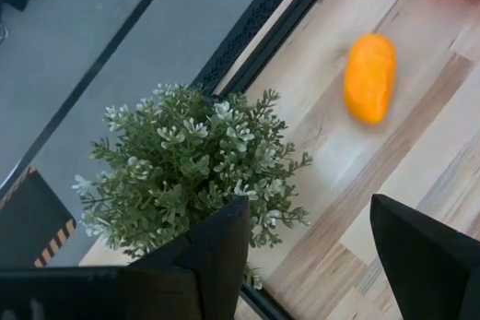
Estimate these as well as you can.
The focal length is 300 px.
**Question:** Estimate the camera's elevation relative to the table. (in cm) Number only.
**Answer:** 38

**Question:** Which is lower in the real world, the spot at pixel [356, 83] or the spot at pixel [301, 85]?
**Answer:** spot at pixel [301, 85]

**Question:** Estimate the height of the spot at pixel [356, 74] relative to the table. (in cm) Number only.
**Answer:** 5

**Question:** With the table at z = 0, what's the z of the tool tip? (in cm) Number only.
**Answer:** 27

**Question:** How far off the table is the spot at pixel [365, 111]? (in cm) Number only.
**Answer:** 4

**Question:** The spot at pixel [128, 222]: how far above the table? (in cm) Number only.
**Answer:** 20

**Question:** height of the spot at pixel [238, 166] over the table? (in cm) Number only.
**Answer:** 17

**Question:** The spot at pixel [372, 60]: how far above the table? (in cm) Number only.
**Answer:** 5

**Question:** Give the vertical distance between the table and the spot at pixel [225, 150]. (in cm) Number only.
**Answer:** 18

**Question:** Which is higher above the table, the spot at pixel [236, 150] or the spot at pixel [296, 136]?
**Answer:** spot at pixel [236, 150]

